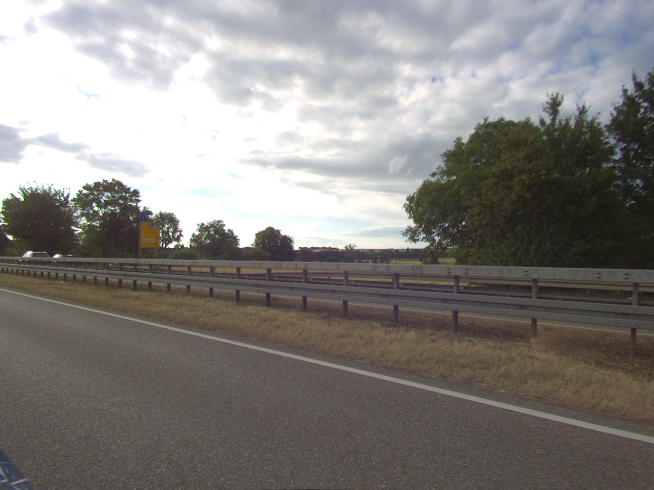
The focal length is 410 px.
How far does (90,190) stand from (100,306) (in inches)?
1719

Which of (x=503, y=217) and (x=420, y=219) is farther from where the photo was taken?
(x=420, y=219)

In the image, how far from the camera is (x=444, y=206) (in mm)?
23710

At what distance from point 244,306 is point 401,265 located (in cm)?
479

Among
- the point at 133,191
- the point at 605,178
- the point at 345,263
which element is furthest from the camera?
the point at 133,191

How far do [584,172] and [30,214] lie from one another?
2572 inches

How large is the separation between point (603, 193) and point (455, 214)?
26.1 ft

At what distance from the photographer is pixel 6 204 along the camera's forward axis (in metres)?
61.6

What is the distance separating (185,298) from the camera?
12.6 meters

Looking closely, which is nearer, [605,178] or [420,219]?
[605,178]

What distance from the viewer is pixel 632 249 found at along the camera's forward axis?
1656cm

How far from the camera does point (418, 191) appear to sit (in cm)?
2872

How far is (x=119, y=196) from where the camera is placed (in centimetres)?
4636

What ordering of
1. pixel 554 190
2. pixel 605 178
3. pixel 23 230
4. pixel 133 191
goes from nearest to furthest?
pixel 605 178
pixel 554 190
pixel 133 191
pixel 23 230

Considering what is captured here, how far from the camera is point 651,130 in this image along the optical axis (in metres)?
16.1

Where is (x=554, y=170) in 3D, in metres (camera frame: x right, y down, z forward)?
(9.04, -2.90, 16.62)

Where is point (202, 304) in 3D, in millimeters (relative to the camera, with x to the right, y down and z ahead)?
(-3368, 1561, 10865)

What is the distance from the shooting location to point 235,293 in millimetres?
12022

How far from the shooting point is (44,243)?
188ft

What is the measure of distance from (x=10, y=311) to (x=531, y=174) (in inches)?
729

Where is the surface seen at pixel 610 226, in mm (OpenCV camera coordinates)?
(11230, -693, 16680)

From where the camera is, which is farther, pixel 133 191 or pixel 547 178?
pixel 133 191

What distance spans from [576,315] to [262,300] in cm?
808
